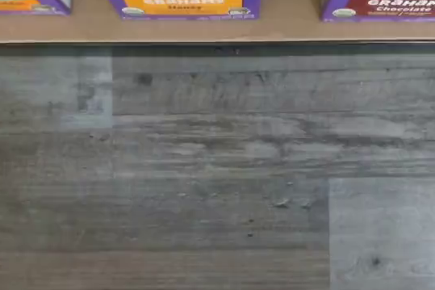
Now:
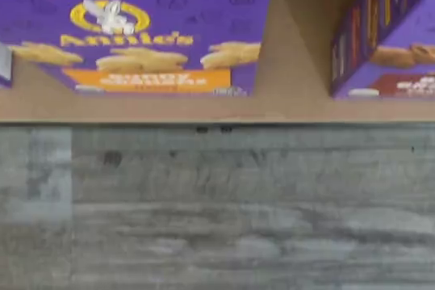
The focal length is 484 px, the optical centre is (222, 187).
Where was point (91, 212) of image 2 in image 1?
[128, 122]
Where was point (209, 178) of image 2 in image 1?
[223, 94]
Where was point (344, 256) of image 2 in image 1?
[331, 156]
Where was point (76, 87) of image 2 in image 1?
[123, 10]
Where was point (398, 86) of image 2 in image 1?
[369, 3]
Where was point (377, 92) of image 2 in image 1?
[354, 12]
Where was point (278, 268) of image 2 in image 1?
[278, 166]
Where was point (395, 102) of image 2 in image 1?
[369, 23]
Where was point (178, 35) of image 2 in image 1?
out of view
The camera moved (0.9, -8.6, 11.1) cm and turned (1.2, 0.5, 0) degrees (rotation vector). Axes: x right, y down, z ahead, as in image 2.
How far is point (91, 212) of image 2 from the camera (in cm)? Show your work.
Same point in image 1: (128, 122)
Lens distortion: small
Corrected for the turn = (128, 122) rotated by (-1.2, -0.5, 0) degrees = (124, 132)
Disparity in y = 132 - 212 = -80 px
Pixels from centre = 132 - 187 = -55 px
Depth = (focal length × move down - pixels from centre × move ahead) / disparity = (484 × (-8.6) - (-55) × 11.1) / (-80) = (-4162.4 - (-610.5)) / (-80) = -3551.9 / (-80) = 44.4 cm
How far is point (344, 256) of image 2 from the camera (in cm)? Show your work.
Same point in image 1: (331, 156)
Lens distortion: small
Corrected for the turn = (331, 156) rotated by (-1.2, -0.5, 0) degrees = (326, 166)
Disparity in y = 166 - 256 = -90 px
Pixels from centre = 166 - 187 = -21 px
Depth = (focal length × move down - pixels from centre × move ahead) / disparity = (484 × (-8.6) - (-21) × 11.1) / (-90) = (-4162.4 - (-233.1)) / (-90) = -3929.3 / (-90) = 43.7 cm
